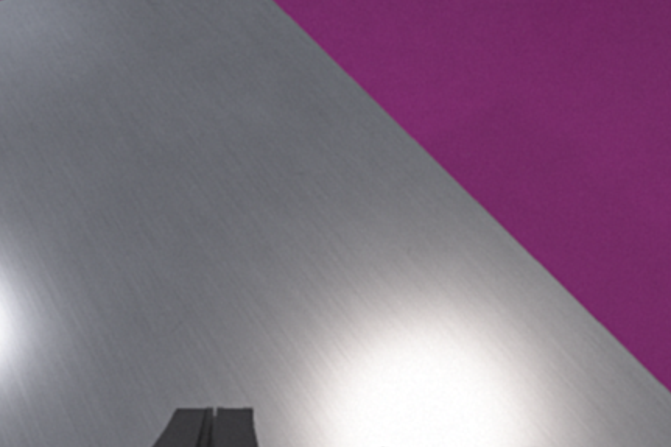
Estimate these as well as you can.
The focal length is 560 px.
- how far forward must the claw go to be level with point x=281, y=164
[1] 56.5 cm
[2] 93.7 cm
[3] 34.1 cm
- 3
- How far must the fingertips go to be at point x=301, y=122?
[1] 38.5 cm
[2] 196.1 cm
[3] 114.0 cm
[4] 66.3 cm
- 1
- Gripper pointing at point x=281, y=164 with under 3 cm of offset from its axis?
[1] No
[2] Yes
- 1
